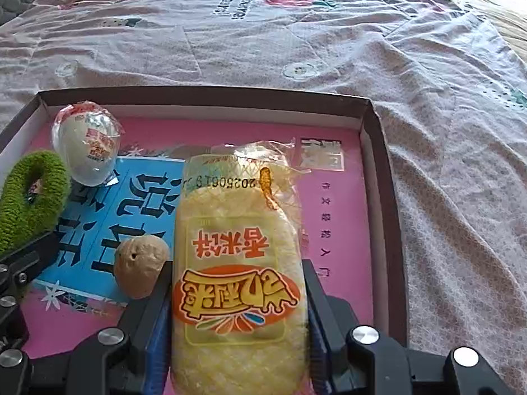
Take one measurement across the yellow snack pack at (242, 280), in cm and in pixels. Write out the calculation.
Real size ≈ 3.8 cm
Edges: (174, 279), (304, 281)
Apparent size = √((304 − 174)² + (281 − 279)²) = 130 px
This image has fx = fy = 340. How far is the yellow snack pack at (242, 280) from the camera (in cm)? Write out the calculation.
Distance from the camera = focal length × real size / apparent size = 340 × 3.8 / 130 = 9.9 cm
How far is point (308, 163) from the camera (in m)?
0.24
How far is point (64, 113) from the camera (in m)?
0.23
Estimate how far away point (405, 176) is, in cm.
22.8
